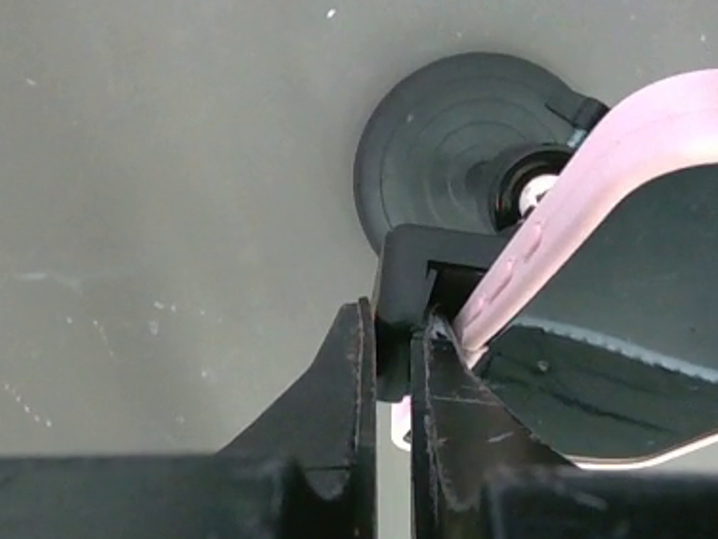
Depth to pixel (300, 39), please. A rough figure will do.
343 mm.

Tell me how far into the scene pixel (711, 79) sits, measured from the camera. A rough figure will do.
75 mm from the camera.

Camera distance of pixel (709, 258)? A rough figure will do.
It's roughly 94 mm from the lens.

Pick the nearer of pixel (203, 480) and pixel (69, 90).
Pretty sure it's pixel (203, 480).

What's the depth of pixel (165, 211) in this frame? A rough figure will do.
That's 351 mm.

Compute the depth of pixel (228, 272) in camera coordinates. A rough figure will do.
Its depth is about 350 mm.

how far between pixel (709, 258) and pixel (228, 272)
A rough figure will do.
That's roughly 277 mm.

